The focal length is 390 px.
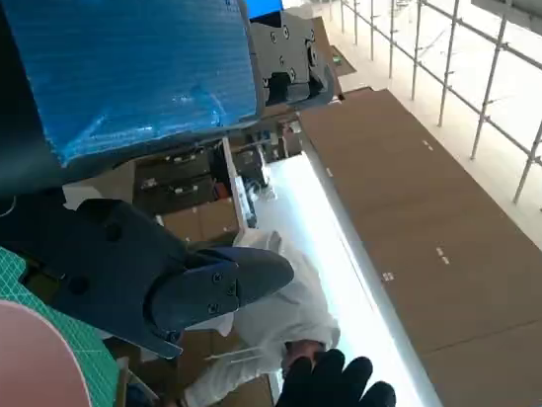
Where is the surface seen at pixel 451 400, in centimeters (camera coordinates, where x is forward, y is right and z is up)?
(163.0, 77.5, -84.5)

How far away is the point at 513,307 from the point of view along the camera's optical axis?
1.86m

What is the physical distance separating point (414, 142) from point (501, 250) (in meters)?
1.12

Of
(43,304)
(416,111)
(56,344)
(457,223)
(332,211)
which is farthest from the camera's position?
(416,111)

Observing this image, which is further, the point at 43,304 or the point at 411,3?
the point at 411,3

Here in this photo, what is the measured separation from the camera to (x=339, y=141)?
317.9 centimetres

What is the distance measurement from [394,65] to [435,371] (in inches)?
134.10

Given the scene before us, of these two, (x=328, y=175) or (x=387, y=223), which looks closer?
(x=387, y=223)

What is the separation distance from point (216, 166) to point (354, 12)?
112.92 inches

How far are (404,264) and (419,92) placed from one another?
2.33 metres

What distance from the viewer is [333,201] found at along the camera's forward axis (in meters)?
2.79

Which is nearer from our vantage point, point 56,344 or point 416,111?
point 56,344

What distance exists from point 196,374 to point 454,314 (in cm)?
131.6

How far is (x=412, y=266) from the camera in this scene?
216.2 cm

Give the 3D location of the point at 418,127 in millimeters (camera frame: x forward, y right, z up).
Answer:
(3075, 1166, 598)

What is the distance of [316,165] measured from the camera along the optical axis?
10.261ft

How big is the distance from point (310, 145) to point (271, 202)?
0.58 m

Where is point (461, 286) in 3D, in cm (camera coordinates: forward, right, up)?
(199.9, 99.3, -43.5)

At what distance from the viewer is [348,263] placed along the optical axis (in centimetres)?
264.2

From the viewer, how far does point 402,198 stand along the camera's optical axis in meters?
2.55

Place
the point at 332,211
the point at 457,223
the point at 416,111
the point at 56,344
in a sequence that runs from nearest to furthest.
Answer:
the point at 56,344 < the point at 457,223 < the point at 332,211 < the point at 416,111

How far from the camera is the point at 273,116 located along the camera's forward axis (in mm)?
4034

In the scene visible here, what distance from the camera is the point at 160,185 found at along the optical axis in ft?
10.66
